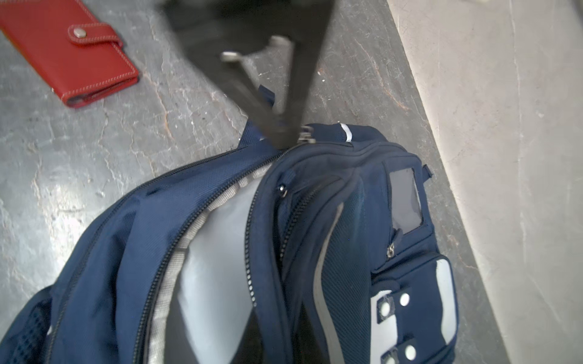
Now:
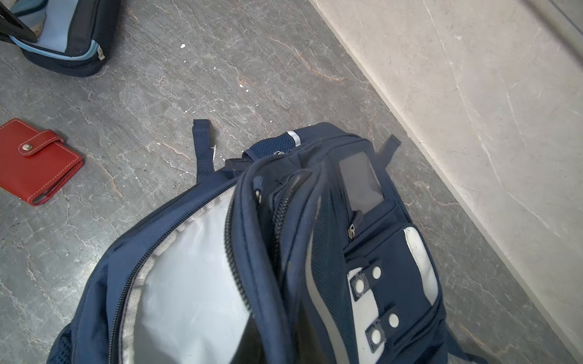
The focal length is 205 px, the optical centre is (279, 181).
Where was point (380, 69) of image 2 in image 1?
[441, 115]
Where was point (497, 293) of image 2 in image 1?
out of view
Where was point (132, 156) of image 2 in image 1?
[193, 97]
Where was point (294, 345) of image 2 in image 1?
on the gripper
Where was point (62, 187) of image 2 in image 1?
[105, 99]
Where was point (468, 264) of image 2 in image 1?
[475, 332]
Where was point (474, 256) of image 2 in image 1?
[481, 325]
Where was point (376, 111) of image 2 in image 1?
[429, 153]
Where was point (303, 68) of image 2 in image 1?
[376, 83]
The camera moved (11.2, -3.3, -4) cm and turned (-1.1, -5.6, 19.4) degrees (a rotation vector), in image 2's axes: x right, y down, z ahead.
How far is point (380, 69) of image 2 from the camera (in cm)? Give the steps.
In image 1: (441, 115)
Lens distortion: small, but non-square pixels can throw off triangulation
Depth by eye: about 46.6 cm
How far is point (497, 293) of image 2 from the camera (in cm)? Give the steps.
In image 1: out of view, so can't triangulate
Depth by eye: about 38.3 cm
